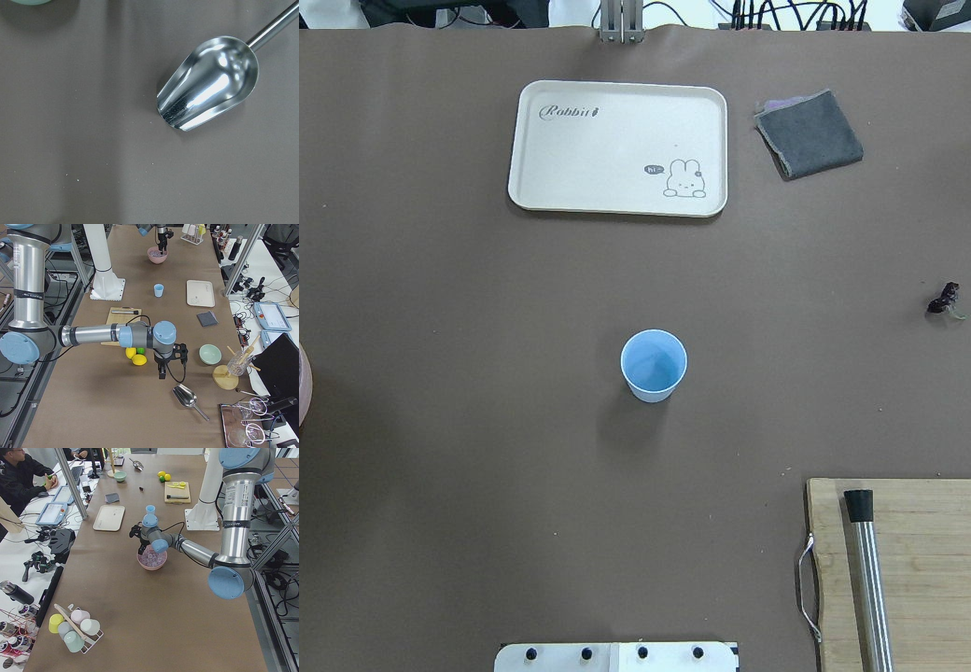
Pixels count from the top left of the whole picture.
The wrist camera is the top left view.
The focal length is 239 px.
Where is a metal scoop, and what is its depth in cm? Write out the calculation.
Position in the image: (206, 82)
Endpoints: (219, 36), (250, 93)
Span in pixels = √((250 - 219)² + (93 - 36)²) = 65 px
Physical span ≈ 9.0 cm
Depth = focal length · physical span / span in pixels = 239 · 9.0 / 65 = 33.1 cm
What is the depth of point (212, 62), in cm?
34.6
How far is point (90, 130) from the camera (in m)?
0.372
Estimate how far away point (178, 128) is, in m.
0.358
